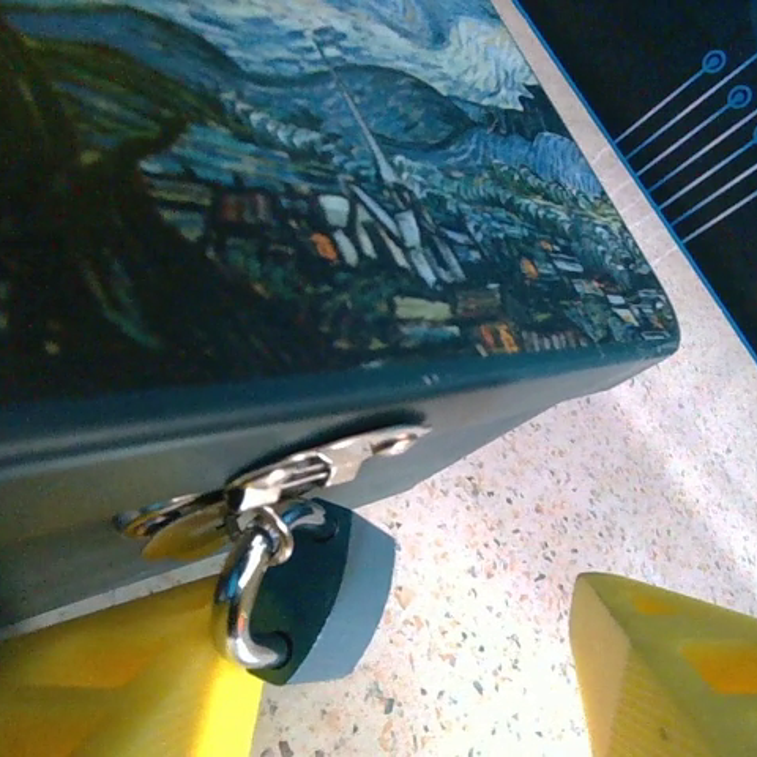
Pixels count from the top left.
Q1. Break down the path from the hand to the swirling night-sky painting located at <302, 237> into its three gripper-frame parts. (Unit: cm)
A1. left by 1.0 cm, up by 6.0 cm, back by 1.8 cm

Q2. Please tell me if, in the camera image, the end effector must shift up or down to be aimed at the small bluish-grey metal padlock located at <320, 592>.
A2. up

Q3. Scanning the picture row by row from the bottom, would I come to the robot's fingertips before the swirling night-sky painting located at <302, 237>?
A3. yes

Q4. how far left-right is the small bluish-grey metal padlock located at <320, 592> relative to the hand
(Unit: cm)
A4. left by 1.3 cm

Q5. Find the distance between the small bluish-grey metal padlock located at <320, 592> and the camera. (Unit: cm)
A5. 7.8 cm

